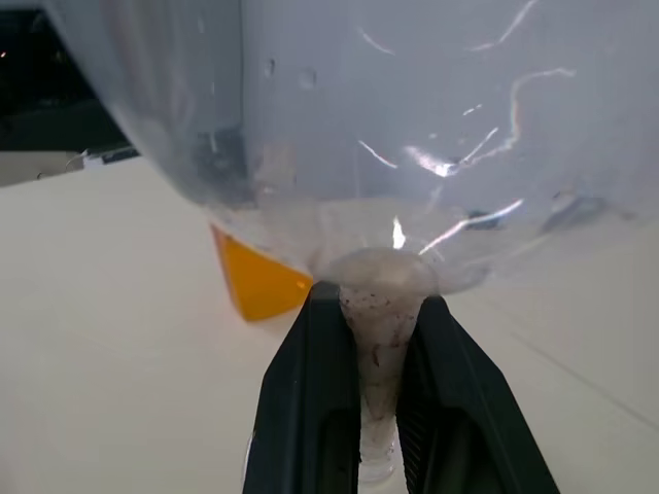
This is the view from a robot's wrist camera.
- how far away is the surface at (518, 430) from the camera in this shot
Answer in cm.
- Maybe 6.0 centimetres.
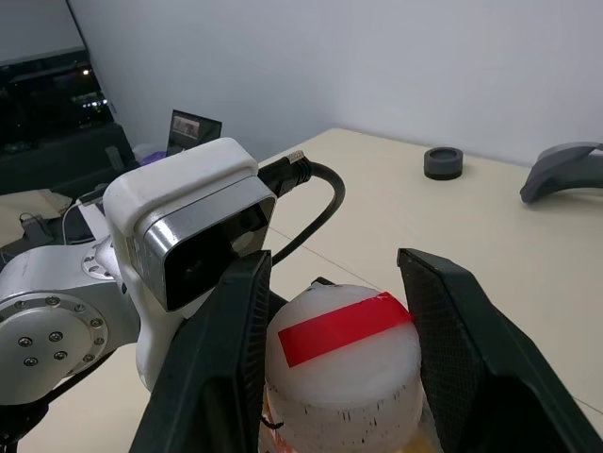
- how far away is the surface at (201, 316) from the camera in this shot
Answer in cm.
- Maybe 6.9 centimetres.
